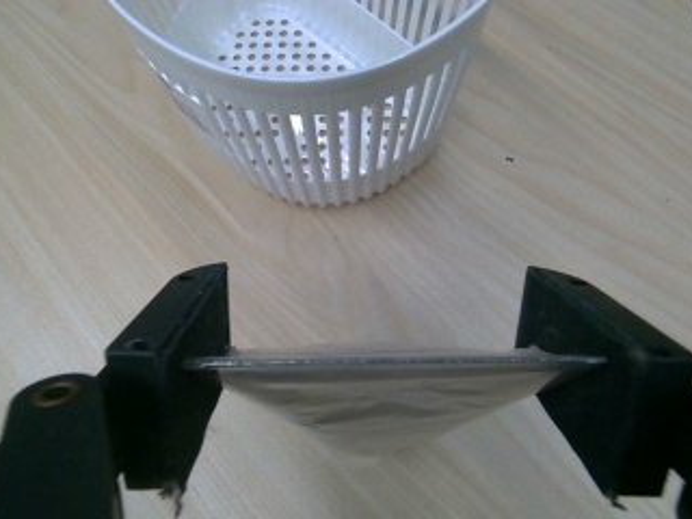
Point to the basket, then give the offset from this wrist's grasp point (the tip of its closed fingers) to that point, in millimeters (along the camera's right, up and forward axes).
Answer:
(303, 163), offset (-22, 46, 79)

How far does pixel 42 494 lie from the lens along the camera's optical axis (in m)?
0.048

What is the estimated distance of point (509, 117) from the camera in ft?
0.828

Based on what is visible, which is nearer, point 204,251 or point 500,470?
point 500,470

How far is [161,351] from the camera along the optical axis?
0.068 metres

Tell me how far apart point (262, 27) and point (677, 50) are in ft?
0.764

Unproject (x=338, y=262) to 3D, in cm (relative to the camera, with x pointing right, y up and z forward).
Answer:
(-0.4, -0.2, 22.7)

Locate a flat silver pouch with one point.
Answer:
(379,405)

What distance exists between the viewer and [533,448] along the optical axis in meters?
0.199

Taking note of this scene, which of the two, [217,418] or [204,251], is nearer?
[217,418]

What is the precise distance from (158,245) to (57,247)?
0.053 m

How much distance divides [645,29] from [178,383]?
1.038 ft

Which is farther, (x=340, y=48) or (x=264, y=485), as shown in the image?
(x=340, y=48)

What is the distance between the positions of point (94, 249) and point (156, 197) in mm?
40

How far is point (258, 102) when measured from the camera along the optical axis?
14.9 centimetres

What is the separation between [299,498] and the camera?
0.193 metres

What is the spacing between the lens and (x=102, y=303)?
0.222m

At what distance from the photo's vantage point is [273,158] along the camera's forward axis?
18.9 centimetres

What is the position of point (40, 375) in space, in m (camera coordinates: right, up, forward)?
(-0.142, -0.054, 0.211)
